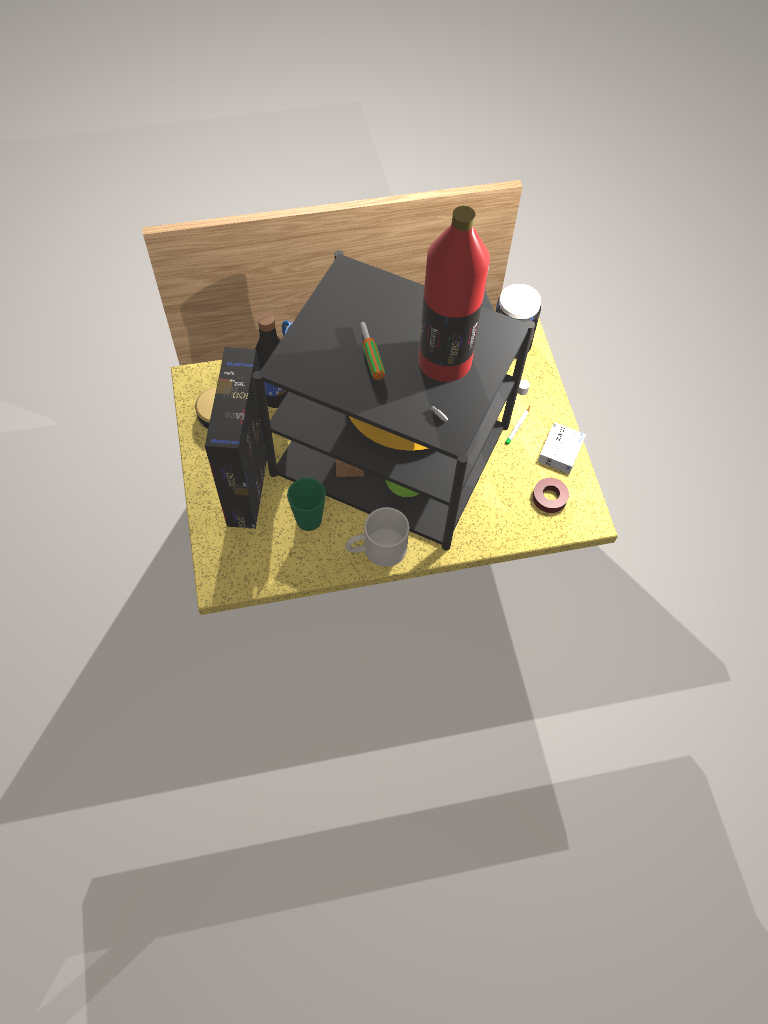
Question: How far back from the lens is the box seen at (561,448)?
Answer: 1.74 m

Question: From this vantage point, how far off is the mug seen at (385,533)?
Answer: 1.67 m

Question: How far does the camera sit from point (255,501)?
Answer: 1.64 m

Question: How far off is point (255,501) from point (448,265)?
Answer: 0.60 m

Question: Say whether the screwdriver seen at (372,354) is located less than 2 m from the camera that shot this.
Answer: yep

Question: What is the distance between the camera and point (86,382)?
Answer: 2.82 m

